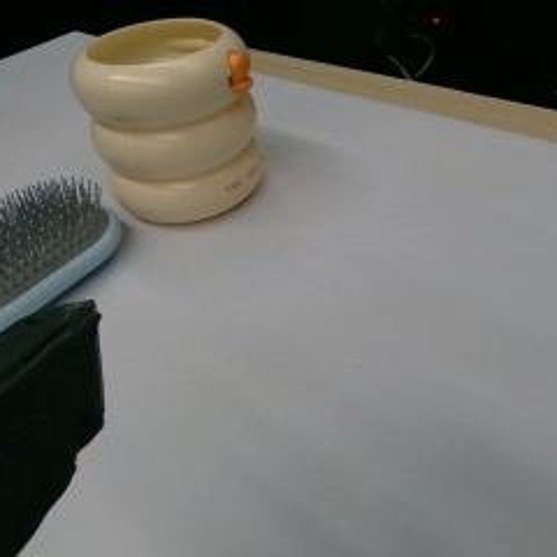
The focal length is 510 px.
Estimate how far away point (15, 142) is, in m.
0.44
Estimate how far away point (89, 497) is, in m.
0.20
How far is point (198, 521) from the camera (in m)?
0.19
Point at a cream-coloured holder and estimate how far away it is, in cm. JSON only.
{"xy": [161, 82], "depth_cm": 26.1}
